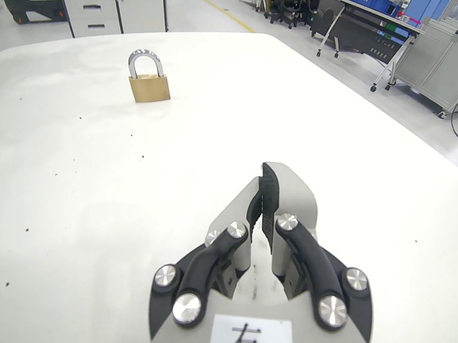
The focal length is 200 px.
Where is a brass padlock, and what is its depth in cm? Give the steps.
Pixel: (148, 87)
Endpoints: (142, 49), (152, 101)
Apparent size = sqrt((152 - 142)^2 + (101 - 49)^2) = 53 px
Physical size: about 6.2 cm
Depth = focal length * physical size / apparent size = 200 * 6.2 / 53 = 23.4 cm
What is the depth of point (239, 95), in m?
0.309
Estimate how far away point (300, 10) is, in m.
4.070
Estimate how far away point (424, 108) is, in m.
2.356
